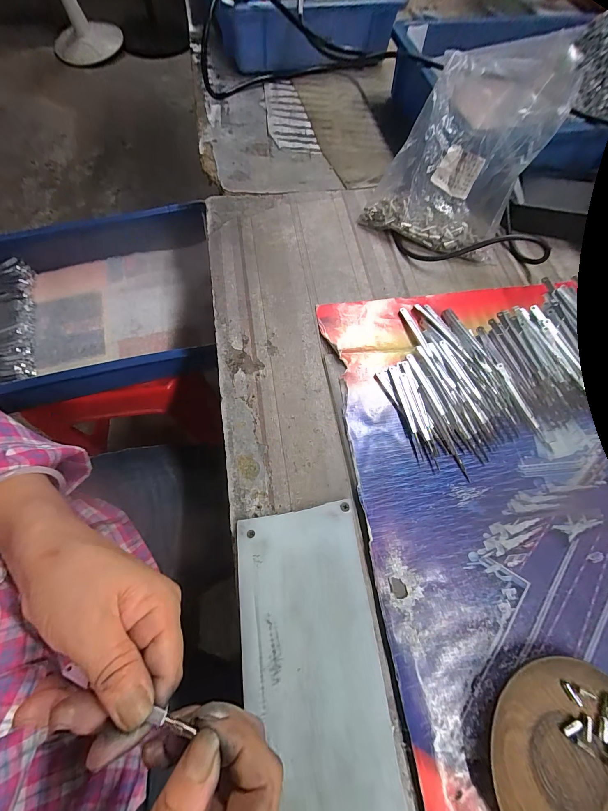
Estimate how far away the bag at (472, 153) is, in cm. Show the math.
Opposite edges: (558, 31), (441, 252)
Actual size ≈ 28.4 cm
Apparent size = √((558 − 441)² + (252 − 31)²) = 250 px
Focal length ≈ 310 px
Distance = focal length × actual size ÷ apparent size = 310 × 28.4 ÷ 250 = 35.2 cm
